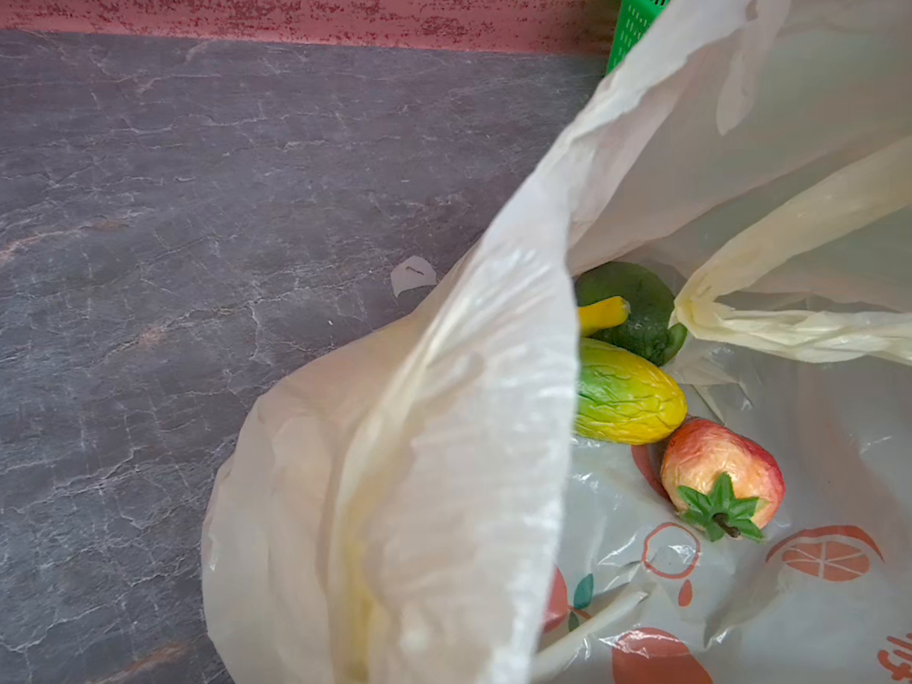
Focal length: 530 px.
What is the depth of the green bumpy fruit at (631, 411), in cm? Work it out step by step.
Actual size ≈ 4.6 cm
Opposite edges: (630, 443), (634, 354)
Size in pixels = √((634 - 630)² + (443 - 354)²) = 89 px
Depth = focal length · actual size / size in pixels = 530 · 4.6 / 89 = 27.4 cm
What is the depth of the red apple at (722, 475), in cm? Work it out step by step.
Actual size ≈ 4.7 cm
Opposite edges: (694, 523), (744, 438)
Size in pixels = √((744 - 694)² + (523 - 438)²) = 99 px
Depth = focal length · actual size / size in pixels = 530 · 4.7 / 99 = 25.2 cm
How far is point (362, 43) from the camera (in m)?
0.559
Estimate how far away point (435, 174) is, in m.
0.446
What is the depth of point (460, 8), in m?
0.566
